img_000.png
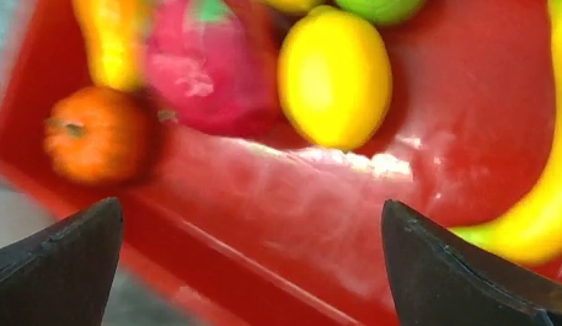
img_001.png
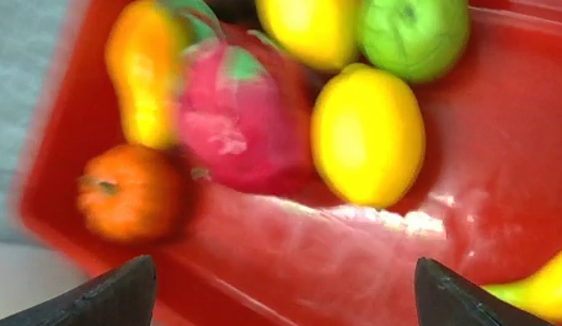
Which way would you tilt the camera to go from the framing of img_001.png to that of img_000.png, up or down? Down
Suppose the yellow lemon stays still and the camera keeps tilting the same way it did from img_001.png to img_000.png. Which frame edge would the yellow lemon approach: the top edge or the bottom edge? The top edge
